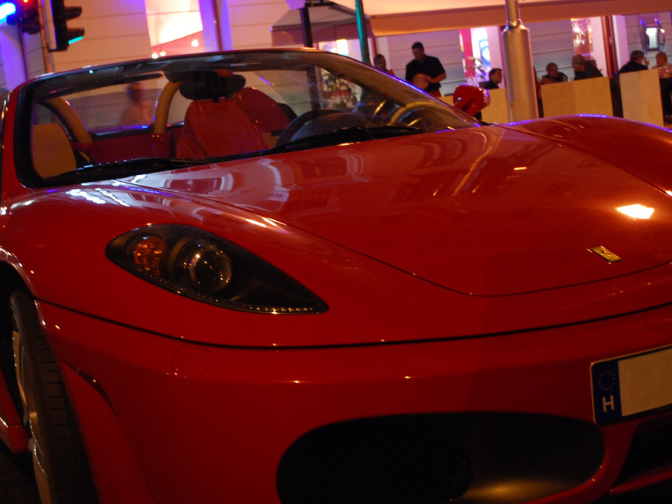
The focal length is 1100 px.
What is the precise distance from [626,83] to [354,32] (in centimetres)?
484

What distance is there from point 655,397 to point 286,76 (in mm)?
2123

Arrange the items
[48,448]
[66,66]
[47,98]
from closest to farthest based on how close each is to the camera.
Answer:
[48,448], [47,98], [66,66]

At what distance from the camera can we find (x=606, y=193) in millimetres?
2485

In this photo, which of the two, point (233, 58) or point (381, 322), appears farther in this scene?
point (233, 58)

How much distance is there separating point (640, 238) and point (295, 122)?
1.48 m

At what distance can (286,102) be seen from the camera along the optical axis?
12.2ft

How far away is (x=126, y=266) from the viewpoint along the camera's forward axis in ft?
7.26

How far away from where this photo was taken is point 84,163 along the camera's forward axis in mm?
3260

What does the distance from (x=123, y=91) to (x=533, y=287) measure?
2017mm

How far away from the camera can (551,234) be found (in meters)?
2.25

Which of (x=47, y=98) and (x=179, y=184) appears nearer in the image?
(x=179, y=184)

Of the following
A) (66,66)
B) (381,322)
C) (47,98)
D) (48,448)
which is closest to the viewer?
(381,322)

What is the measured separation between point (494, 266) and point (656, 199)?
1.85ft

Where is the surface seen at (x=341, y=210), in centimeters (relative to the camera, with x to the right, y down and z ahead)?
(1, -9, 238)

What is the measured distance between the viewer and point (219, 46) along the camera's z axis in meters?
19.3

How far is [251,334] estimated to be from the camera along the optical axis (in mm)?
1966

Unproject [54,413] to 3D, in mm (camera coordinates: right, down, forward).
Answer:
(-609, 349, 2369)

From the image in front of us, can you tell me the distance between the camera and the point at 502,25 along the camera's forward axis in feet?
61.0

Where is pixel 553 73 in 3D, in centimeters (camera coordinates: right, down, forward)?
(361, -296, 1847)

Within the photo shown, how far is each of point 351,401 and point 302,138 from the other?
1527 mm

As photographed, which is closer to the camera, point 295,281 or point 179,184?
point 295,281

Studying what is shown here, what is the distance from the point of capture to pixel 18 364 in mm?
2639
